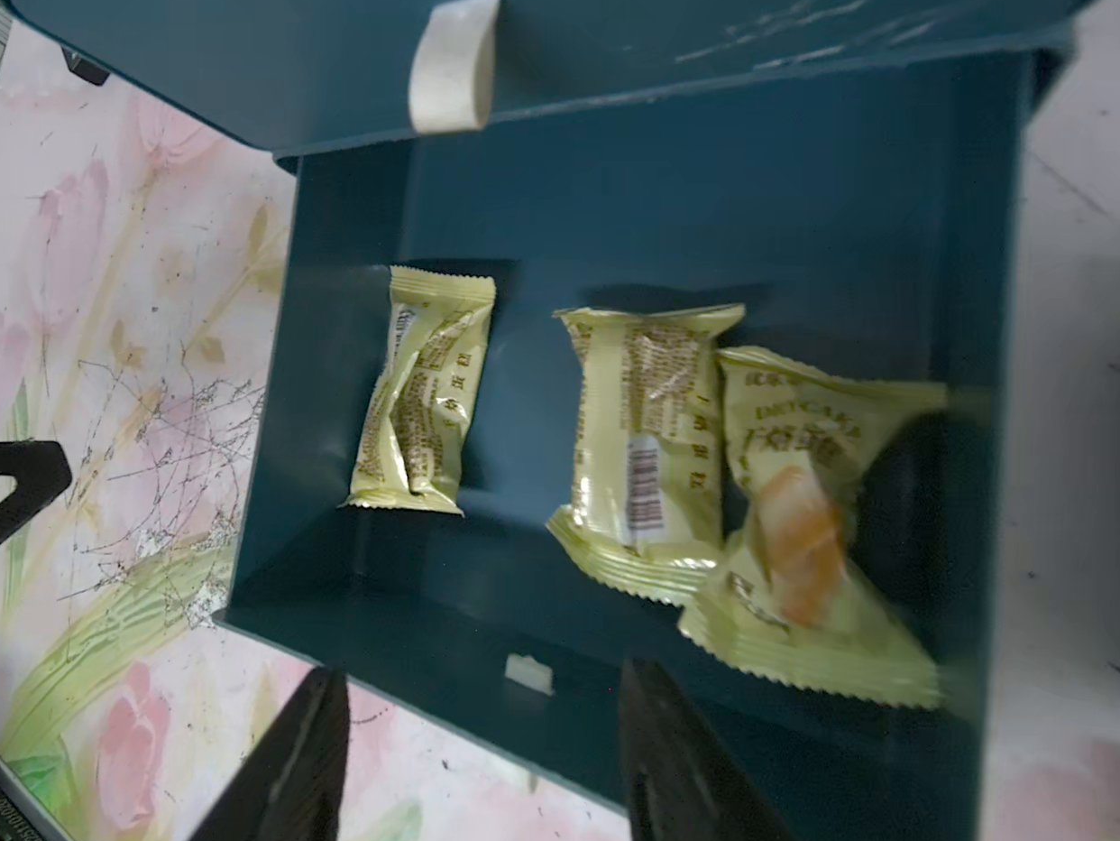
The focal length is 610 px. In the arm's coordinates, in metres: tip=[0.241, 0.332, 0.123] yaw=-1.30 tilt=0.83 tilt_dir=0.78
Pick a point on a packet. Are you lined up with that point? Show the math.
Packet: pixel (441, 307)
Going straight down, the gripper lands at: (643, 609)
Gap right in the picture ~ -0.062 m
Gap up in the picture ~ 0.094 m
Picture right, in the arm's axes = (cos(yaw), sin(yaw)) = (cos(-1.30), sin(-1.30)) = (0.267, -0.964)
Picture up, in the arm's axes = (-sin(yaw), cos(yaw)) = (0.964, 0.267)
Move = gap right * picture right + gap up * picture up = -0.062 * (0.267, -0.964) + 0.094 * (0.964, 0.267) = (0.074, 0.085) m
Goal = tip + move = (0.241, 0.332) + (0.074, 0.085) = (0.315, 0.417) m
Length of the move = sqrt(0.074**2 + 0.085**2) = 0.113 m
Lined up (within 0.02 m)? 0.113 >= 0.02, so no
